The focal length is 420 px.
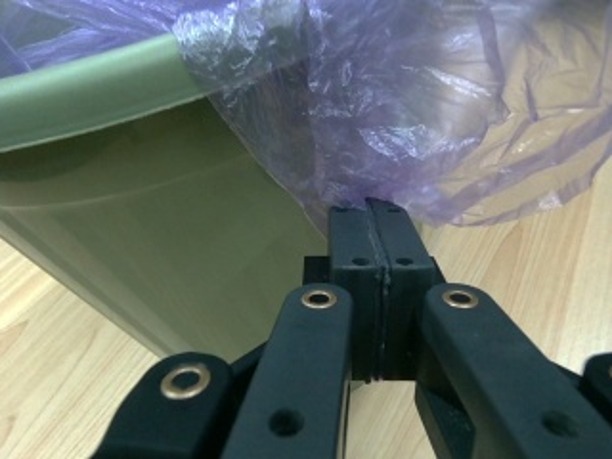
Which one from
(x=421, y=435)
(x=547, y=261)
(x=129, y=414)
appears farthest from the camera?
(x=547, y=261)

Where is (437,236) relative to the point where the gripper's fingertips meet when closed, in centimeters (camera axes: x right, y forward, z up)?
(7.5, 17.4, 0.2)

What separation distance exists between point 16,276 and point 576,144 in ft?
1.322

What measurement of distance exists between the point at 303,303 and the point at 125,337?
0.250 metres

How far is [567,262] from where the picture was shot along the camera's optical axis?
24.8 cm

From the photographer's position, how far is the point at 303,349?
0.202ft

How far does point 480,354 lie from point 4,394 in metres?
0.317

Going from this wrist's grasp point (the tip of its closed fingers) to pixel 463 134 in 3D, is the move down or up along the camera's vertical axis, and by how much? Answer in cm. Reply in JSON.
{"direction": "up", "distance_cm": 3.3}

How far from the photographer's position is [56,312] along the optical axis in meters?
0.315

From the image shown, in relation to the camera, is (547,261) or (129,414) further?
(547,261)

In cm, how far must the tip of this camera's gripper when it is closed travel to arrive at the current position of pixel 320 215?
1.7

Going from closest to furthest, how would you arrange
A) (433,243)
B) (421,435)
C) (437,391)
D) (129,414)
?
(129,414), (437,391), (421,435), (433,243)

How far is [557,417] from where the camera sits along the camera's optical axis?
1.87 inches

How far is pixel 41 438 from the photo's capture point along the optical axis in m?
0.245

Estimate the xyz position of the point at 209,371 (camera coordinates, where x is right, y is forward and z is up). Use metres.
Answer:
(-0.014, 0.061, -0.021)

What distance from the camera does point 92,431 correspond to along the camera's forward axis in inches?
9.52

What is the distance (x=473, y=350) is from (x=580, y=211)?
10.65 inches

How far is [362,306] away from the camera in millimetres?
83

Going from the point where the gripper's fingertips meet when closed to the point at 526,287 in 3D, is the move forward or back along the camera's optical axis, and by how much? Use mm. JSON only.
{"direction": "forward", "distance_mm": 131}

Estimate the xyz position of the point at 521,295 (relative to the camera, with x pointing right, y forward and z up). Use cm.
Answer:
(12.9, 24.0, -4.0)

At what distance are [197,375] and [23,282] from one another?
1.172 ft

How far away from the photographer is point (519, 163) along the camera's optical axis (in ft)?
0.375

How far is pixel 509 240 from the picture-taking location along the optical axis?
0.885 feet

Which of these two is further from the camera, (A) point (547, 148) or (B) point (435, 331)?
(A) point (547, 148)

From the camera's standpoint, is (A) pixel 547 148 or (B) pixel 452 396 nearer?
(B) pixel 452 396

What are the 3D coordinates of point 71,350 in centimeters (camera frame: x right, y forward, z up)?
(-15.7, 28.6, -8.2)

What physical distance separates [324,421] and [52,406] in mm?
275
